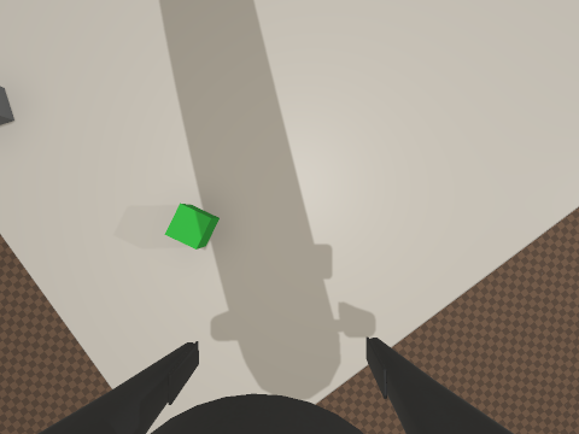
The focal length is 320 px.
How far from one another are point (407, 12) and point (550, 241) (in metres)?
1.004

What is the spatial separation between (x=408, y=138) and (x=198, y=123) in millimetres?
207

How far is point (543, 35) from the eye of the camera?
0.306m

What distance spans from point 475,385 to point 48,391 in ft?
4.249

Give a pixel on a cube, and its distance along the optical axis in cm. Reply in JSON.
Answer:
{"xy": [192, 226], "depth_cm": 28.8}

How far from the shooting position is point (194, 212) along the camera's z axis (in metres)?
0.288

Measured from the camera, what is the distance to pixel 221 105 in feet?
1.042

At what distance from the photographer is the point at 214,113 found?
1.043 ft

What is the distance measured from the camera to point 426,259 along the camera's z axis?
310 mm

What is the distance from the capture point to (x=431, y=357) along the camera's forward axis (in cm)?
98.0

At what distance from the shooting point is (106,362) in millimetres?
321

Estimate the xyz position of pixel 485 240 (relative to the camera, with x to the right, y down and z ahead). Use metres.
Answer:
(0.196, 0.023, 0.308)

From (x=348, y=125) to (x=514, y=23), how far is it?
0.651ft

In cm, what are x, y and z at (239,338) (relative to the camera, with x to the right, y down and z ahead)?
(-4.6, 11.7, 31.7)

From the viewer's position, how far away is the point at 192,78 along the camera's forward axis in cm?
31.9
